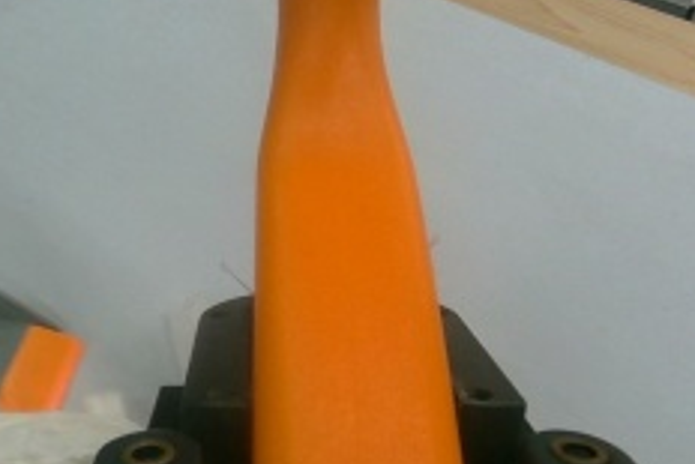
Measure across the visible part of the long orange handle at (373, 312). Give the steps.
True span ~ 2.3 cm
Edge pixels: (255, 316), (437, 311)
Span in the image = sqrt((437 - 255)**2 + (316 - 311)**2) = 182 px
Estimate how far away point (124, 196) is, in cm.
23.9
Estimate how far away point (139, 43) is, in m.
0.297
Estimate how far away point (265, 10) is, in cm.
31.3
